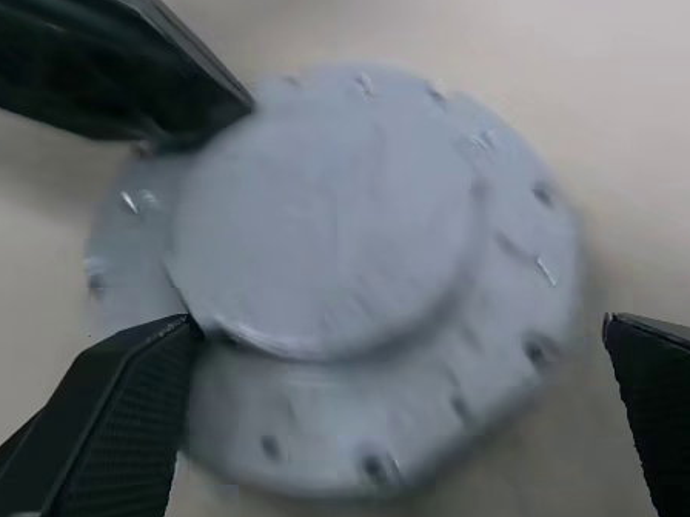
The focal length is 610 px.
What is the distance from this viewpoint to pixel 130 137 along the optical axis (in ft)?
0.391

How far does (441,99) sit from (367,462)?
0.070 meters

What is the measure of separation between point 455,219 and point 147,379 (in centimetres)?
5.9

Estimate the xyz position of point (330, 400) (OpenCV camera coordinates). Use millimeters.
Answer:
(-2, 21, 91)

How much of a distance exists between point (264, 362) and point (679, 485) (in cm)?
5.9

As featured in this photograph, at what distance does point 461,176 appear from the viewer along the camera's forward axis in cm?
11.1

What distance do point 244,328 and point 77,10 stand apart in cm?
6.1

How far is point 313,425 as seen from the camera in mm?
90

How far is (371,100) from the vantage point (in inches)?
4.70

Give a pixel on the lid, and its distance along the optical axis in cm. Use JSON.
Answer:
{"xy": [338, 248], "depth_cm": 10.2}

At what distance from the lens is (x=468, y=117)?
0.117 meters

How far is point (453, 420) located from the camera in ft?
0.296

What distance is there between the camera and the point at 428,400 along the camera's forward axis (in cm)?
9.1

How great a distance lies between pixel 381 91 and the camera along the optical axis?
0.121 meters

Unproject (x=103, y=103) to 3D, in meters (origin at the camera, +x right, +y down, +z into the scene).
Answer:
(-0.044, -0.029, 0.111)
